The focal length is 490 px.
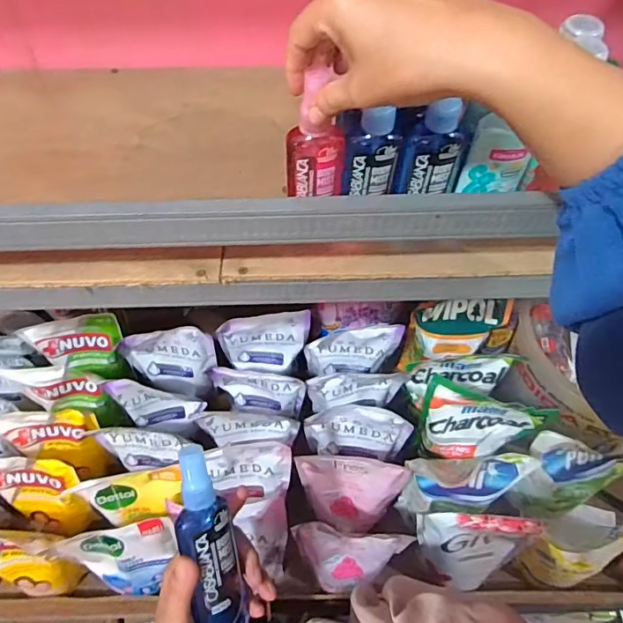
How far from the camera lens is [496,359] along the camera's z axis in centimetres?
64.6

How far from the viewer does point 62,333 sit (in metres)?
0.66

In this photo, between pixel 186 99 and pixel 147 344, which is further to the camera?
pixel 147 344

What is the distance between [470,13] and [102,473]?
2.354 feet

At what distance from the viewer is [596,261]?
255mm

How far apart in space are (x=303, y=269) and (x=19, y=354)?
1.765 ft

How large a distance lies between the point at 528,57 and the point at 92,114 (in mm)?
448

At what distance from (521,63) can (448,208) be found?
0.420 ft

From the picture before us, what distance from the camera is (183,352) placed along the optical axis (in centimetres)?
69.2

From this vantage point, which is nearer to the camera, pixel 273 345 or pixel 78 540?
pixel 78 540

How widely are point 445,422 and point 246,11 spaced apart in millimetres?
528

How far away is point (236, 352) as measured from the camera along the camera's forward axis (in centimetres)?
73.3

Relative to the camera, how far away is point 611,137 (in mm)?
227

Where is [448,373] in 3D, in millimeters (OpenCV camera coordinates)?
(186, 84, 678)

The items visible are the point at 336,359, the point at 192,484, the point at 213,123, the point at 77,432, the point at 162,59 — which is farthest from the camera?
the point at 336,359

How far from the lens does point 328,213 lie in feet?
1.12

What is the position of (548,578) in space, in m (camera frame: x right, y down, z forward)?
(0.300, 0.339, 0.633)

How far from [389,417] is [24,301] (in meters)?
0.41

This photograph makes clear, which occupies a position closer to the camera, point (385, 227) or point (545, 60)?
point (545, 60)

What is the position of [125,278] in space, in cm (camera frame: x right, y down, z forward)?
(-15.2, -2.7, 39.7)

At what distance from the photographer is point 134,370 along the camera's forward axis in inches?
28.42

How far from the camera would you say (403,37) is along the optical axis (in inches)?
9.50

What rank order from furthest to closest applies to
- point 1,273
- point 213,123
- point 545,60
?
point 213,123
point 1,273
point 545,60
